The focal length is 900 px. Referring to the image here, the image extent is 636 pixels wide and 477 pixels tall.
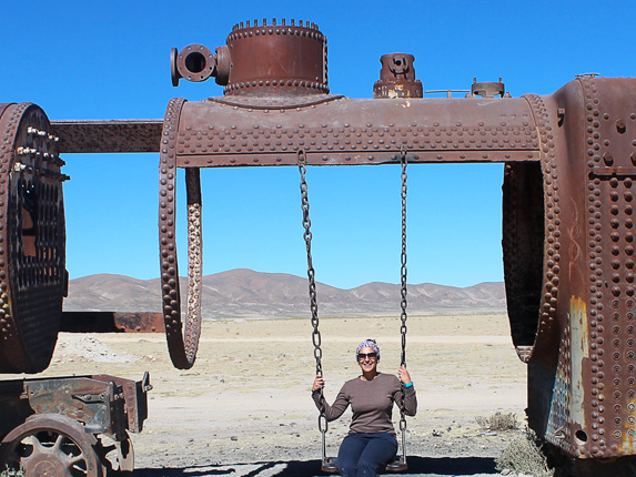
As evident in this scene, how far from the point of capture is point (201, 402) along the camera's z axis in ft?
57.3

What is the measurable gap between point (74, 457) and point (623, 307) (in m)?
4.53

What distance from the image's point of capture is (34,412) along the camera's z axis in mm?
7638

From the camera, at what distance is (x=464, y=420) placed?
13170mm

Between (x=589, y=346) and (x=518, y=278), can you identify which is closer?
(x=589, y=346)

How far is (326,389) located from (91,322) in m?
9.88

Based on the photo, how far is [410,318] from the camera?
63092 mm

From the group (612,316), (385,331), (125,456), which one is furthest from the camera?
(385,331)

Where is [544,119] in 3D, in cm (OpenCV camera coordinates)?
(188, -99, 739)

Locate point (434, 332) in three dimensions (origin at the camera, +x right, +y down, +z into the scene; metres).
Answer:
(5.53, 4.45, 42.42)

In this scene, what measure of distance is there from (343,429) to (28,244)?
20.1 ft

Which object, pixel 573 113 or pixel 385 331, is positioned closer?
pixel 573 113

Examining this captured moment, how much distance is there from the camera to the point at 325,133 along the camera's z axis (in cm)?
758

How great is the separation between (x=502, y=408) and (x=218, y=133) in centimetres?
890

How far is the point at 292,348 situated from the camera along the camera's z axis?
3220cm

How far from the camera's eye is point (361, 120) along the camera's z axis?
762cm

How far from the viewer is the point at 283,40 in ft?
27.3

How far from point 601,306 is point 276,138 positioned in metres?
2.96

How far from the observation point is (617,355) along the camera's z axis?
6.64m

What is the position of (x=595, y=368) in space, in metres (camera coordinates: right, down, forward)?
(2.10, 0.99, 6.65)

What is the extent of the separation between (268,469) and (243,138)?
364 cm

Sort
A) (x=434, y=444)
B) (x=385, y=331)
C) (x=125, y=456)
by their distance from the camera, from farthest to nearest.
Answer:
(x=385, y=331), (x=434, y=444), (x=125, y=456)

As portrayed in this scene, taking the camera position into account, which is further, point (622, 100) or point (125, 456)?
point (125, 456)
